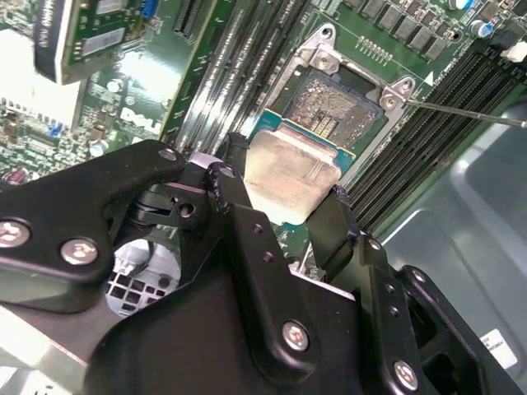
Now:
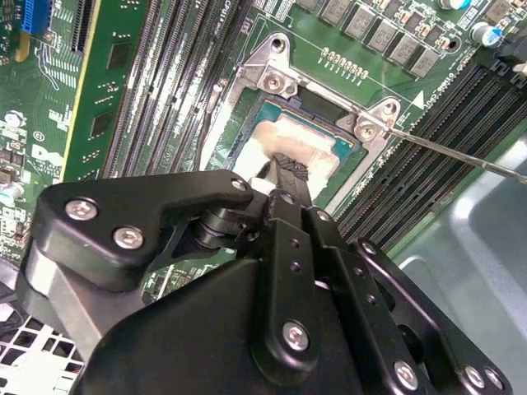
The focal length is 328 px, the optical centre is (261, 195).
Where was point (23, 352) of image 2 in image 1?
hidden
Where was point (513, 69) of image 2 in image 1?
[500, 54]
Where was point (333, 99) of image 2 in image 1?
[365, 75]
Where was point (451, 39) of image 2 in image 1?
[455, 32]
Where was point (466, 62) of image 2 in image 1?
[466, 49]
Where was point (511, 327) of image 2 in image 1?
[495, 245]
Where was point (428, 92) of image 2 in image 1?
[436, 72]
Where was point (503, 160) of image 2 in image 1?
[492, 128]
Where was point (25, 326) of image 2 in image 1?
hidden
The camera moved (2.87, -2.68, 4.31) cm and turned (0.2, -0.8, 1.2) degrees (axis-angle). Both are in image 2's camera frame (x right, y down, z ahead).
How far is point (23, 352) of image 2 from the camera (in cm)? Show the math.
In image 1: hidden, so can't triangulate
Depth ~ 22.7 cm
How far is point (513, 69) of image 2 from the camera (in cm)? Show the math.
In image 1: (500, 54)
Lens distortion: small
With the camera's turn undone = (500, 54) rotated by (-0.2, 0.8, -1.2) degrees = (504, 49)
Shift in y = 49 - 69 = -20 px
Pixels from centre = 49 - 195 = -146 px
Depth = (focal length * move down - pixels from centre * move ahead) / shift = (328 * (-2.68) - (-146) * 4.31) / (-20) = (-879.04 - (-629.26)) / (-20) = -249.78 / (-20) = 12.5 cm
